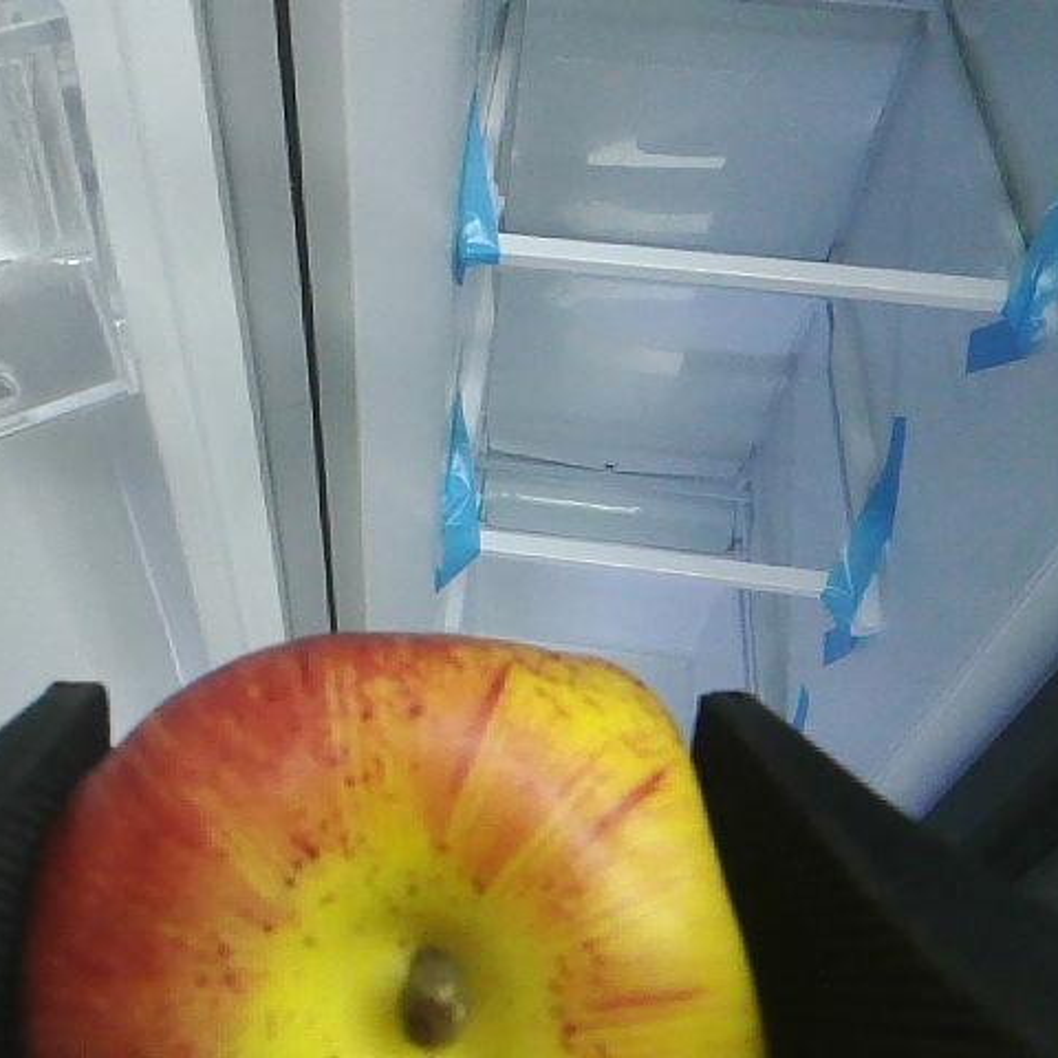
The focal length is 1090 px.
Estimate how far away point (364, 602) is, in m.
0.59
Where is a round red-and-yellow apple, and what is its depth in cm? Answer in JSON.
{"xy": [369, 847], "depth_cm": 8.9}
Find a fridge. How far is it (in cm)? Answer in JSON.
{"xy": [113, 373], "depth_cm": 24.6}
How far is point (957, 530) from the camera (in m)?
0.64
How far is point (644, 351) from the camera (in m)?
1.06
